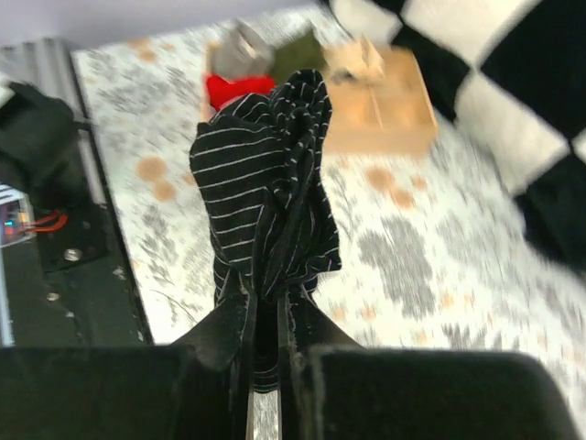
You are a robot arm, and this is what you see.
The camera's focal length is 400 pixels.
[INFO] farther from viewpoint point (506, 20) vs point (0, 282): point (506, 20)
[INFO] viewer distance to point (390, 178) (cm): 54.6
[INFO] farther one between point (202, 273) and point (229, 151): point (202, 273)
[INFO] true distance point (354, 247) to point (202, 273) (cm): 18.4
[INFO] viewer distance to point (501, 268) (cm): 50.0
